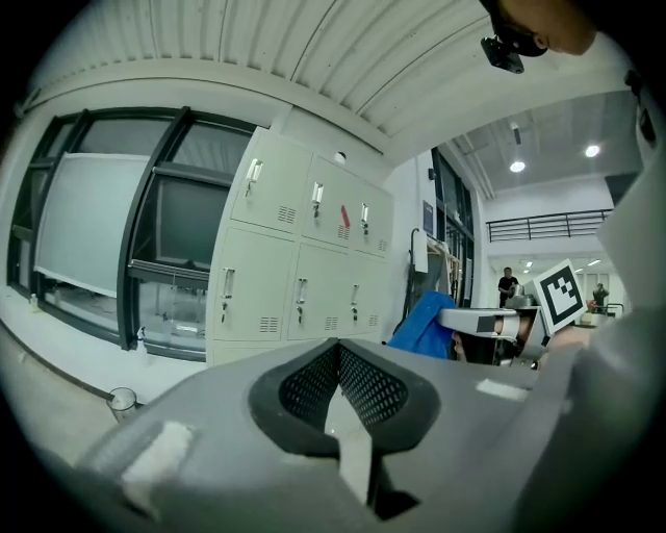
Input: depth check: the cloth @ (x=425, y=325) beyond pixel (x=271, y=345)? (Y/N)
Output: N
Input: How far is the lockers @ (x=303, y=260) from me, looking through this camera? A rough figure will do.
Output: approx. 648 millimetres
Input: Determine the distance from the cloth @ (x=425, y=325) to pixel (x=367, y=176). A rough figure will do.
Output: approx. 1624 millimetres
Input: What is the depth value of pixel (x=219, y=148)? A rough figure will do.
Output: approx. 1071 millimetres
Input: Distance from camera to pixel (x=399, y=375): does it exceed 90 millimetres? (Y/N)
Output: N
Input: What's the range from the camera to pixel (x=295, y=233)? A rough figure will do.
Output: approx. 629 millimetres
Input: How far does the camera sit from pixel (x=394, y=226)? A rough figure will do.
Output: approx. 1644 millimetres
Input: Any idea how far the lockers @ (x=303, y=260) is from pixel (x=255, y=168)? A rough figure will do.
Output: approx. 430 millimetres
